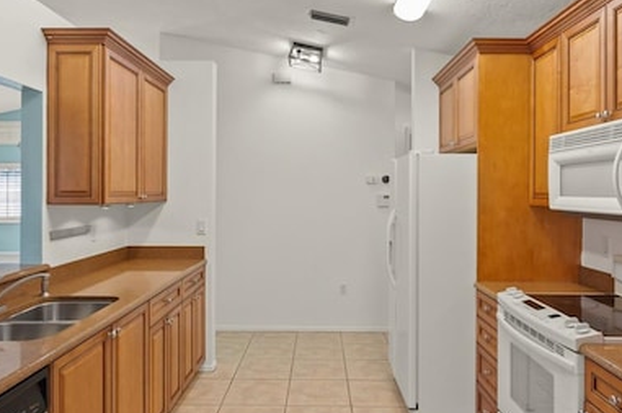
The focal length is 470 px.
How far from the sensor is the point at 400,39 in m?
3.82

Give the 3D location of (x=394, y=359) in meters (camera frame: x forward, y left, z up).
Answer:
(3.62, -0.63, -1.15)

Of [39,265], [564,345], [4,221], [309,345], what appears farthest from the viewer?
[4,221]

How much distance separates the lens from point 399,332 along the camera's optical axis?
3.42 meters

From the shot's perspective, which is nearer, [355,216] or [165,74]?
[165,74]

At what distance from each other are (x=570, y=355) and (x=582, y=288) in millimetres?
1159

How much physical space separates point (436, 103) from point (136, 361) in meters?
3.11

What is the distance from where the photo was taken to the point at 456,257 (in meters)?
3.02

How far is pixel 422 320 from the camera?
3052 millimetres

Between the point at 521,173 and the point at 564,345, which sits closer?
the point at 564,345

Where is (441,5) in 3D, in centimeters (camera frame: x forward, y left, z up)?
(300, -86, 132)

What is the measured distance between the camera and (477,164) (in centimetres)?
295

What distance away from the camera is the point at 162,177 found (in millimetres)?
3858

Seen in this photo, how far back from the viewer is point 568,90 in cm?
246

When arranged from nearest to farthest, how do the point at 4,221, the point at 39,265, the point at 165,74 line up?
1. the point at 39,265
2. the point at 165,74
3. the point at 4,221

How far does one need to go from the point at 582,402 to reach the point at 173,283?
234cm

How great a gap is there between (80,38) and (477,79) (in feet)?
8.02

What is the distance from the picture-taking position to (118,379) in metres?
2.29

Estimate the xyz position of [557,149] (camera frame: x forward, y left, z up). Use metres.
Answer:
(2.32, -1.23, 0.29)

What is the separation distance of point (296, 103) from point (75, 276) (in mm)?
2832

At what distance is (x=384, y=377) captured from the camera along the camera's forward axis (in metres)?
3.88

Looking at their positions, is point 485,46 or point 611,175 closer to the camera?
point 611,175

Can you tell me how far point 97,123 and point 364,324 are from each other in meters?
3.44
